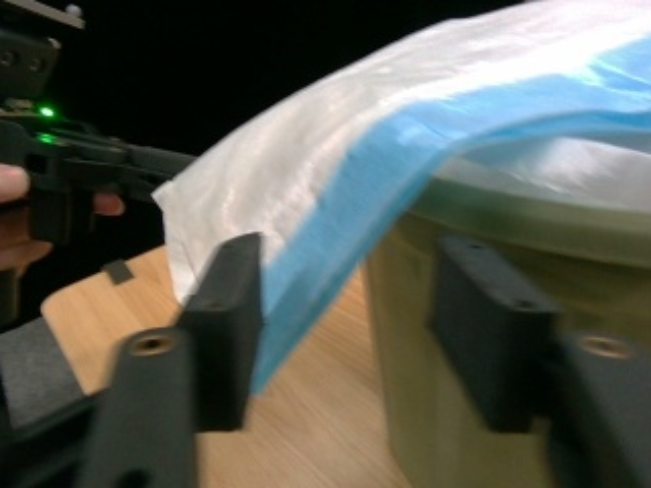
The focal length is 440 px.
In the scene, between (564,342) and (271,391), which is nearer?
(564,342)

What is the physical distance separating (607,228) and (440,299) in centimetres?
4.3

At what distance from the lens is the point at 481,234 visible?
0.390 ft

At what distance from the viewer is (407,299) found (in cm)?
17.2

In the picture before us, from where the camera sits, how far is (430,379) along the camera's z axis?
18.2 cm

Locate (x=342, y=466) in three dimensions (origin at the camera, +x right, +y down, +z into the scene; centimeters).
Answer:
(1.0, 13.1, 26.0)

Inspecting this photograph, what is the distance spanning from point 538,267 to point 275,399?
8.99 inches

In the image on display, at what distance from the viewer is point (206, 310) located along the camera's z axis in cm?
7.1

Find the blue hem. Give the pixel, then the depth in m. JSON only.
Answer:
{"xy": [367, 192], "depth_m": 0.128}

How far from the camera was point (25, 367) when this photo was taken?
1.110 m

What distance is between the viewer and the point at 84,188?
0.625ft

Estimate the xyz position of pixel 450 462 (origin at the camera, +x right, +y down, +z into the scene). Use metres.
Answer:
(0.054, 0.095, 0.194)

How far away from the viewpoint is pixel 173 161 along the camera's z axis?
0.650 feet

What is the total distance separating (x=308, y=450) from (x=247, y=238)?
213 mm

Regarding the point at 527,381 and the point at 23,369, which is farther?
the point at 23,369

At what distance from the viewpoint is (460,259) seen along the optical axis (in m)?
0.088

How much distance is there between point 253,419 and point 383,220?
21.8 cm

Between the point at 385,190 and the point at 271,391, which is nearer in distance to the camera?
the point at 385,190
